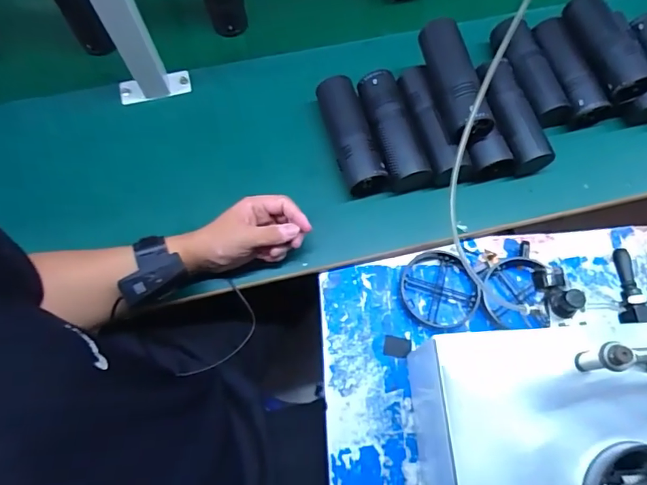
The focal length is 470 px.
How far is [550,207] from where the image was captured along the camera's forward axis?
25.05 inches

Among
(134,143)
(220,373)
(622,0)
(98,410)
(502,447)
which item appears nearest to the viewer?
(98,410)

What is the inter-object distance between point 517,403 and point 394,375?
18.1 centimetres

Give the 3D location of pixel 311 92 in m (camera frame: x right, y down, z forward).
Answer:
(-0.017, -0.224, 0.696)

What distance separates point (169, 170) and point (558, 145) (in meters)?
0.580

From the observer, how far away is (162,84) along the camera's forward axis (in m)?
0.678

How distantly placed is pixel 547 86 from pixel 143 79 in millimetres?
562

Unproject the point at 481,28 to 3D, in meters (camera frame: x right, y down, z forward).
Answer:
(0.252, -0.341, 0.741)

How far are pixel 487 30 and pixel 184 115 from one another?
49.4 centimetres

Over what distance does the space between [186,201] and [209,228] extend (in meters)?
0.204

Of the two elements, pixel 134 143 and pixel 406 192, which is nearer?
pixel 406 192

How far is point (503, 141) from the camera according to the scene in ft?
1.994

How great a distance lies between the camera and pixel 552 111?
2.070ft

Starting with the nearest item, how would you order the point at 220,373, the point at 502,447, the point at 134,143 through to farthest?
the point at 502,447 → the point at 220,373 → the point at 134,143

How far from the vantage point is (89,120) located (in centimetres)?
69.1

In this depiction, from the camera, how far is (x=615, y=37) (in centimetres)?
62.1

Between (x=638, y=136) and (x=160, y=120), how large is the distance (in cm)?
70.9

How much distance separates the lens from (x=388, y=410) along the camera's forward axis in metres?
0.558

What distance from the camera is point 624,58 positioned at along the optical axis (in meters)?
0.611

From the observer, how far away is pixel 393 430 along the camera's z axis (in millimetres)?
549

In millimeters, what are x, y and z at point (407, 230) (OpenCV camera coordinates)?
(112, -16, 625)

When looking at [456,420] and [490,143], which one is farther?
[490,143]

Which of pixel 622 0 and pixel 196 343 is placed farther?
pixel 622 0
